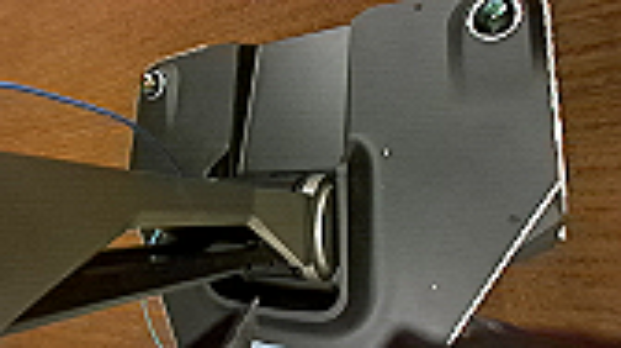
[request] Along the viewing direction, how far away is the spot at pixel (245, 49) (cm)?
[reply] 55.2 centimetres.
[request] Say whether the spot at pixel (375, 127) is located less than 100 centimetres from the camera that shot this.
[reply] Yes.
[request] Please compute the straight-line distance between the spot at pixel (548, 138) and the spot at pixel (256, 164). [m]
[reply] 0.374 metres.
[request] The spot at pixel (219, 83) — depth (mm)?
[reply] 540 millimetres.
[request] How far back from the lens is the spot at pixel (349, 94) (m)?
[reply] 0.447 metres.
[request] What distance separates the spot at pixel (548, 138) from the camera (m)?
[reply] 0.355 metres.
